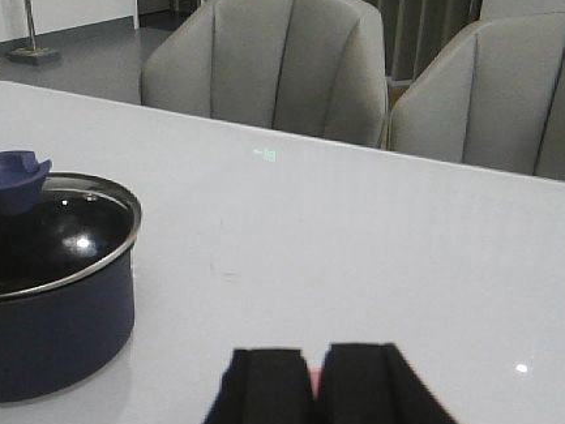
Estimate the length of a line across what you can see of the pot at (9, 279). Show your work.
True size ≈ 17.1 cm
Edges: (13, 151), (13, 399)
Size in pixels = 399 - 151 = 248 px
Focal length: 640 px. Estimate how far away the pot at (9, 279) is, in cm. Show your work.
Distance from the camera = focal length × true size / size in pixels = 640 × 17.1 / 248 = 44.1 cm
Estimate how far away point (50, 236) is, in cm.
44.2
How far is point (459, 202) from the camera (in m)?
0.768
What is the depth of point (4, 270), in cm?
43.9
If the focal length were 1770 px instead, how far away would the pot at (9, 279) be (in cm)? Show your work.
Distance from the camera = focal length × true size / size in pixels = 1770 × 17.1 / 248 = 122.0 cm
